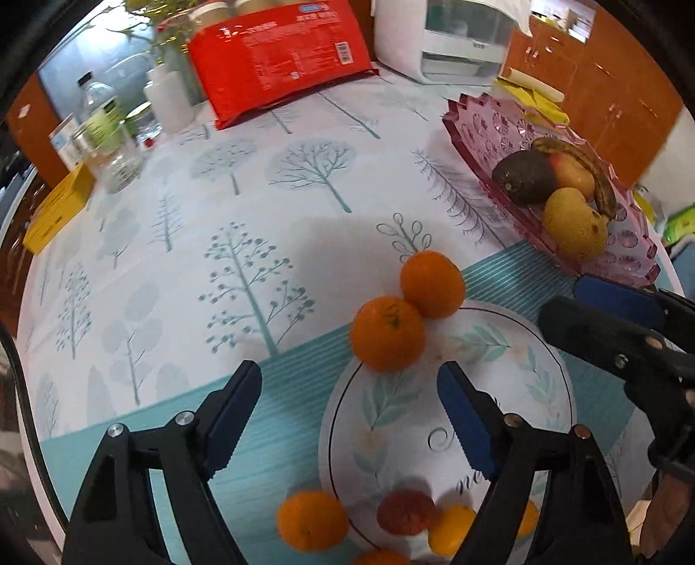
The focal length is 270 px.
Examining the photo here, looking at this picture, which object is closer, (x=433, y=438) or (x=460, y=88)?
(x=433, y=438)

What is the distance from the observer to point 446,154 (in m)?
0.259

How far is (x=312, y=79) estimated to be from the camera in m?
0.296

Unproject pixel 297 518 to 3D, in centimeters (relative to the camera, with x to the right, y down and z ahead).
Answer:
(-2.5, 11.6, 10.2)

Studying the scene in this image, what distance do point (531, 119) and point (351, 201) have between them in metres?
0.275

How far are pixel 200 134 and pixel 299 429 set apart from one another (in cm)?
39.8

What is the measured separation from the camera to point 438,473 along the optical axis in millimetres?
137

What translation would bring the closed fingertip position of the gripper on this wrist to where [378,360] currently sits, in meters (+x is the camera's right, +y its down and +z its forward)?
(0.018, 0.001, 0.013)

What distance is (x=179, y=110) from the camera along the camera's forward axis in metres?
0.289

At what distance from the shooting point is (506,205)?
140 millimetres

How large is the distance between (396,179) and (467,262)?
0.347 ft

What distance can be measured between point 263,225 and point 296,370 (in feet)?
0.411

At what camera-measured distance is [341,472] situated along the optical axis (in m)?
0.140

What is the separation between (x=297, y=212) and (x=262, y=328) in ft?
0.346

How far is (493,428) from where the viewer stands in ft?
0.223

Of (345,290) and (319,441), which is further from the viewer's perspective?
(345,290)

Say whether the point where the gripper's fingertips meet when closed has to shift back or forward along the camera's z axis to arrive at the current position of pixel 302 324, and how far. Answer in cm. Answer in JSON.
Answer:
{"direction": "forward", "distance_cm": 5.0}

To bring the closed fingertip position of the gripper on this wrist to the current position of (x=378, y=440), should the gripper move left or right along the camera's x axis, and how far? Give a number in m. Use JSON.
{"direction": "right", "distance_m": 0.020}

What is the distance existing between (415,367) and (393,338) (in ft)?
0.136

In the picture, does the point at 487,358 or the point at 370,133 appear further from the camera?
the point at 370,133

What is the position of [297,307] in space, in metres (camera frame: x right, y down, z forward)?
(-0.034, 0.009, 0.186)

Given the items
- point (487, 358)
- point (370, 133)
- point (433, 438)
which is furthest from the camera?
point (370, 133)

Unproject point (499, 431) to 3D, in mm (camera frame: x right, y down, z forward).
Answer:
(49, 43, 66)

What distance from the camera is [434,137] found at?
275 mm

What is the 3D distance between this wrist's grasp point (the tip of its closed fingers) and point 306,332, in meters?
0.055

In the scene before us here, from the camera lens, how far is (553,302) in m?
0.075

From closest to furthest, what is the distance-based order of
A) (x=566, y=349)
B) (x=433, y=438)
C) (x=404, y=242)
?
(x=566, y=349)
(x=433, y=438)
(x=404, y=242)
